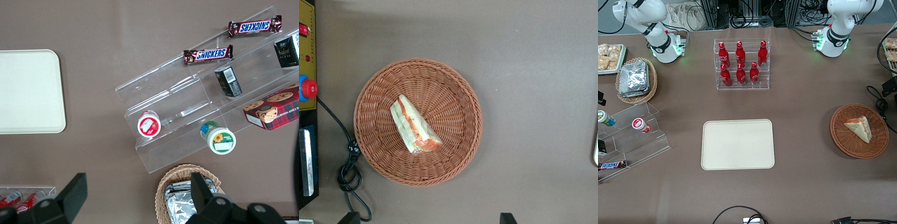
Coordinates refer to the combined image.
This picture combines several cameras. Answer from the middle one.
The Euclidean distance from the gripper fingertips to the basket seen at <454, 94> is 0.429 metres.
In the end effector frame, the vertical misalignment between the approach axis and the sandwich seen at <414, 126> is 0.026 metres up.
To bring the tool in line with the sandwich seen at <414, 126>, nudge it left.
